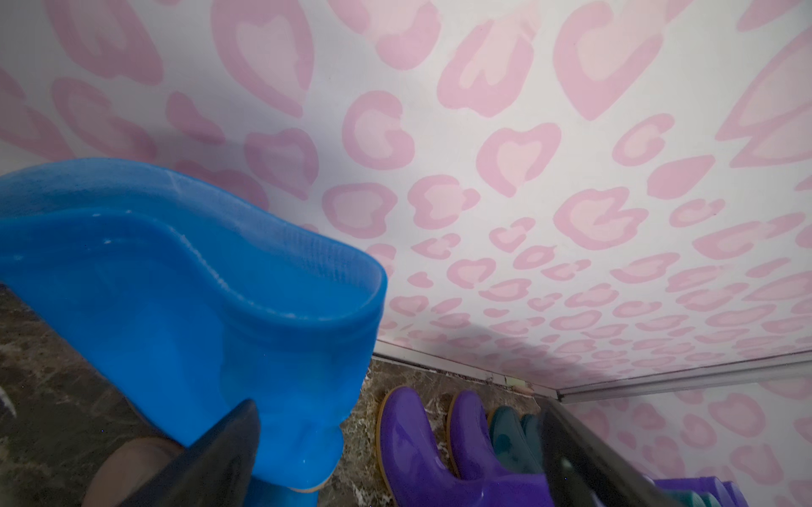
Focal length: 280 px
**Question:** What two moves in the plane at right angles to the fingers would put the TCP in line with the purple boot @ [421, 483]?
**Answer:** 0.033 metres to the right and 0.332 metres down should do it.

**Question:** Would moving the gripper 0.09 metres in its pointing direction leave it still before the purple boot @ [421, 483]? Write 1 for yes and 0 for no.
**Answer:** 1

